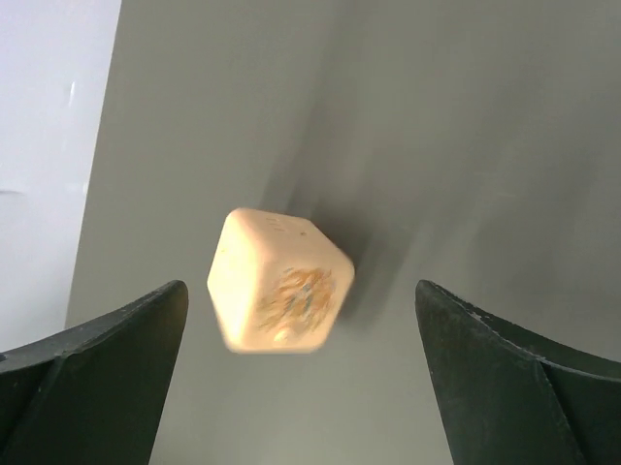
Tell me if pixel <124, 399> is beyond 17 cm from the camera.
No
Pixel <163, 316> and pixel <55, 195>: distance, in centimetres?
44 cm
how far behind pixel <599, 350>, depth-wise, is pixel <55, 195>, in centimetres?
31 cm
Is it more than 5 cm from the camera to pixel <463, 347>?
Yes
